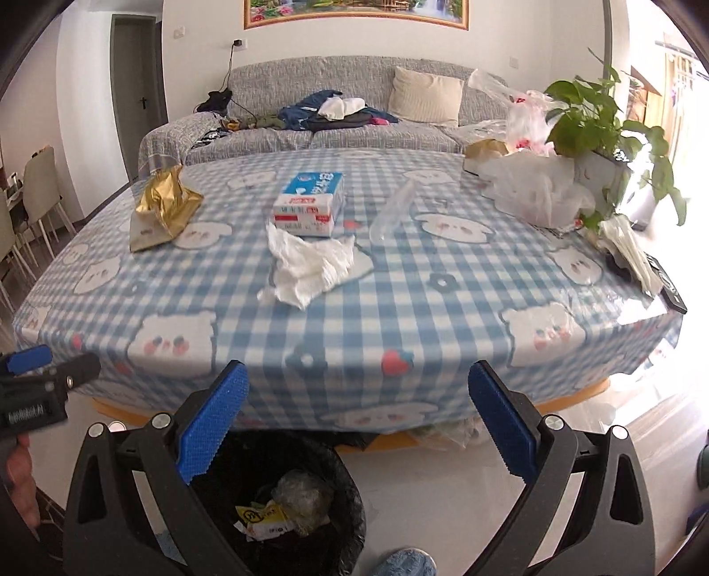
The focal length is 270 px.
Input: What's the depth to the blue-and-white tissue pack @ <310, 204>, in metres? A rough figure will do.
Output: About 0.28m from the camera.
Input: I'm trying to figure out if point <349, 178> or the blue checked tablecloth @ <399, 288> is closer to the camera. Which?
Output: The blue checked tablecloth @ <399, 288> is in front.
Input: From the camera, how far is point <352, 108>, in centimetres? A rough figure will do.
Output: About 120cm from the camera.
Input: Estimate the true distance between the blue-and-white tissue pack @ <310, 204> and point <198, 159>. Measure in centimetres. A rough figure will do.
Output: Best guess: 114cm.
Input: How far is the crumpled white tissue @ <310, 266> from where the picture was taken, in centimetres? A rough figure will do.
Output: The camera is 23cm from the crumpled white tissue @ <310, 266>.
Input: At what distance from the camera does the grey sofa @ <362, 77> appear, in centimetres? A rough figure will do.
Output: Its depth is about 132cm.
